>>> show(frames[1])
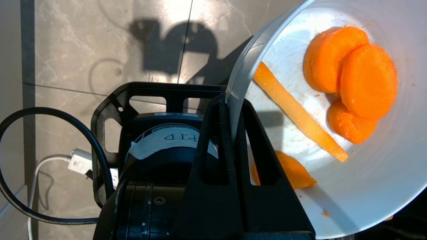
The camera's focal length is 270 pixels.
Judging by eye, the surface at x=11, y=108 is 54.1 cm from the camera.
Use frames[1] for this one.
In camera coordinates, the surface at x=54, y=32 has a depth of 60.6 cm.
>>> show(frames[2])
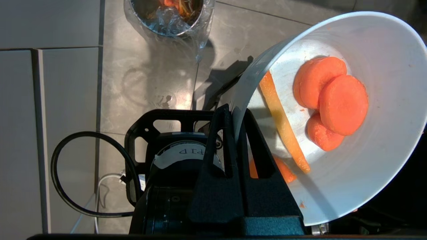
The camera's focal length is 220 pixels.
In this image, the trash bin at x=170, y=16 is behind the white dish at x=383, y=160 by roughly 36.3 cm.
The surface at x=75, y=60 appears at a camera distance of 57.1 cm.
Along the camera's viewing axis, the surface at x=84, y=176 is 78.6 cm out.
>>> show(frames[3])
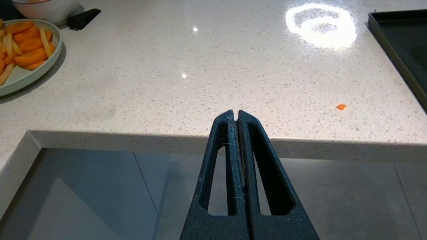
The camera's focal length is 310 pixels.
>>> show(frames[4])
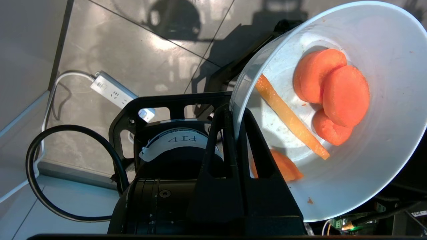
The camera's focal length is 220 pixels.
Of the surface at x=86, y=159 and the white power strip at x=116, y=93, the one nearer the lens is the white power strip at x=116, y=93.
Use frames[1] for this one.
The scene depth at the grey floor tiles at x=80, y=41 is 62.4 cm.
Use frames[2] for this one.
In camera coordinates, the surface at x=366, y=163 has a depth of 19.3 cm.
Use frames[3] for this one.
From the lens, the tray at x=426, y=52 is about 45.8 cm away.
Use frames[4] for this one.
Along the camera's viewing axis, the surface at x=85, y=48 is 60.8 cm out.
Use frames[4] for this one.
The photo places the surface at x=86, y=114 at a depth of 71.6 cm.
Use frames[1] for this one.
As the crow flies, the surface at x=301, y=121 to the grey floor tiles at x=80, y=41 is 60.8 cm.
